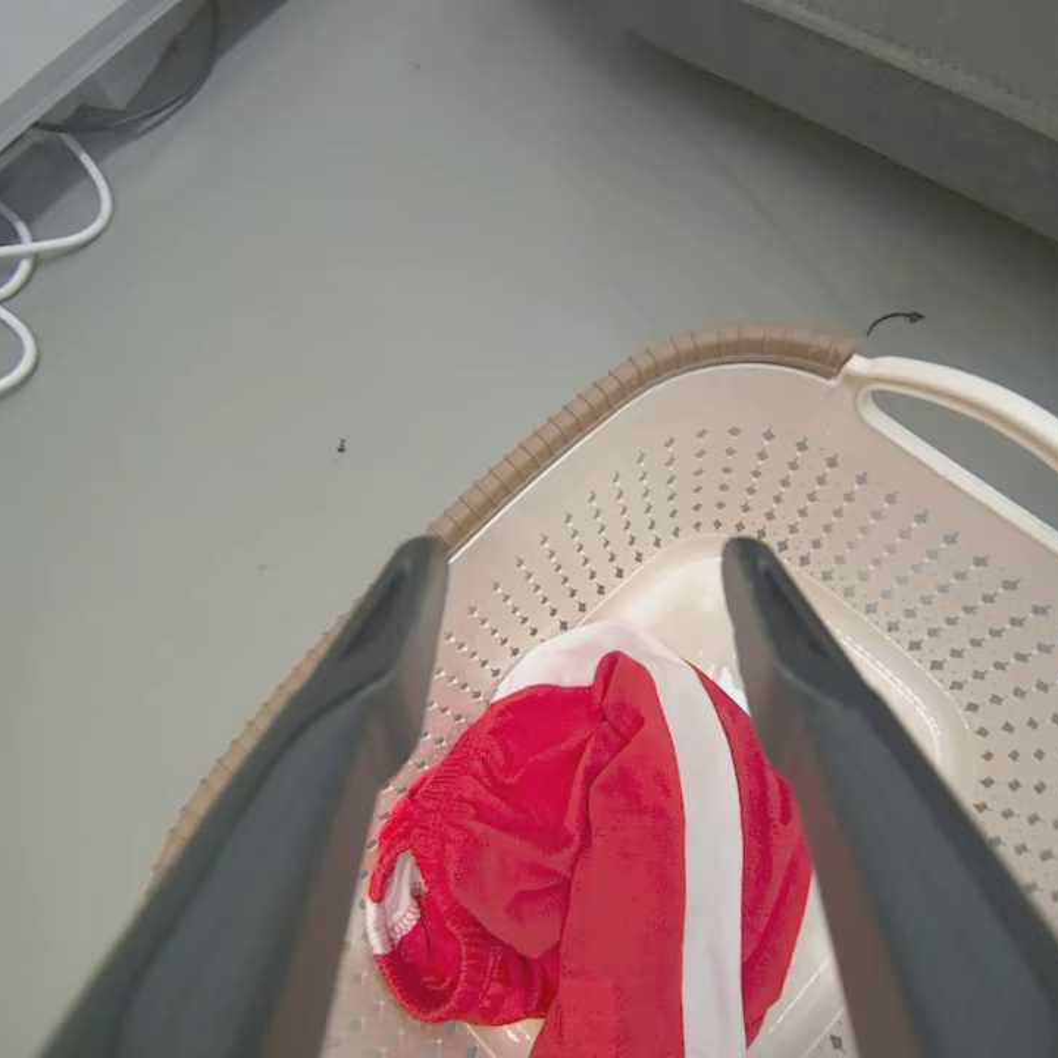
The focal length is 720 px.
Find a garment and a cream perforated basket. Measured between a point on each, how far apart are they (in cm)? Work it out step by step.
Garment: pixel (591, 869), depth: about 25.7 cm
Cream perforated basket: pixel (1055, 666), depth: about 25.0 cm
Gap across the image: about 18.0 cm
Depth gap = 25.7 - 25.0 = 0.7 cm
Distance = sqrt(gap across the image^2 + depth gap^2) = sqrt(18.0^2 + 0.7^2) = 18.0 cm
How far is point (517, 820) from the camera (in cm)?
27.5
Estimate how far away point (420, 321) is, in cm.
44.2
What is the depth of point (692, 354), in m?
0.24
